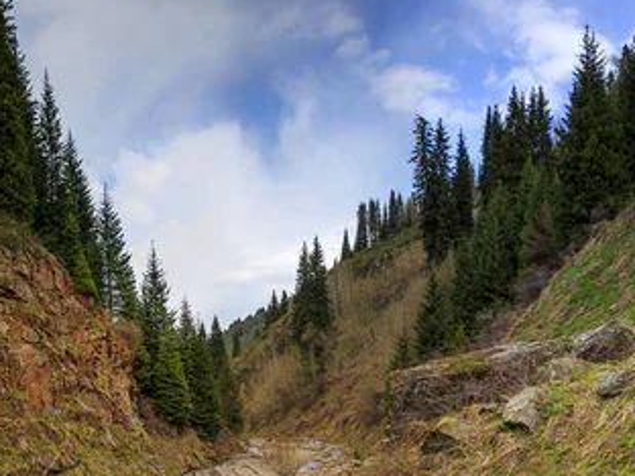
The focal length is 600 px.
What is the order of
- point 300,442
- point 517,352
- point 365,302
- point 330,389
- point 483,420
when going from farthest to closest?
point 365,302 → point 330,389 → point 300,442 → point 517,352 → point 483,420

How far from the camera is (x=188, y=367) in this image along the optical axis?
52672 mm

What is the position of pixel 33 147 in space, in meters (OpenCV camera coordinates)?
(-20.18, -6.66, 48.99)

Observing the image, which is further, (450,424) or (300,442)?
(300,442)

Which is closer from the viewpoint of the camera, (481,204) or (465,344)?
(465,344)

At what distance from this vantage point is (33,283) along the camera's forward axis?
3442cm

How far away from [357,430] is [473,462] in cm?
3858

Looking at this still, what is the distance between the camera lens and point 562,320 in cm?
1840

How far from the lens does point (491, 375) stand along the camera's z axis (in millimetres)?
11326

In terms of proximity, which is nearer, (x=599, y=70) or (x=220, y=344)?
(x=599, y=70)

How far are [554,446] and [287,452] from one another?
121 ft

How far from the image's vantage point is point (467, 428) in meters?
9.31

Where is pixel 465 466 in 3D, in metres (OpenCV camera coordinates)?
(2.14, 3.30, 8.46)

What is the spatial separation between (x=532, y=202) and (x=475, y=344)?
1750cm

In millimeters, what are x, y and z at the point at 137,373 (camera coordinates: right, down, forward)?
(-12265, 9558, 45977)

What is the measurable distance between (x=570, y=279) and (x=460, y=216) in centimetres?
4464

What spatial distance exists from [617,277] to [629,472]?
14.1 m

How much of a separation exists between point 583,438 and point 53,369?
30.4 m

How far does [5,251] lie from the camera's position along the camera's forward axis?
3317cm

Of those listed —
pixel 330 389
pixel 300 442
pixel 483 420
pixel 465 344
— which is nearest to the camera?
pixel 483 420

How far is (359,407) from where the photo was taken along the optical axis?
4871 centimetres

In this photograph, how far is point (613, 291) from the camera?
58.4 ft

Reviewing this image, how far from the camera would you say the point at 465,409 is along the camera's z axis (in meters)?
10.1
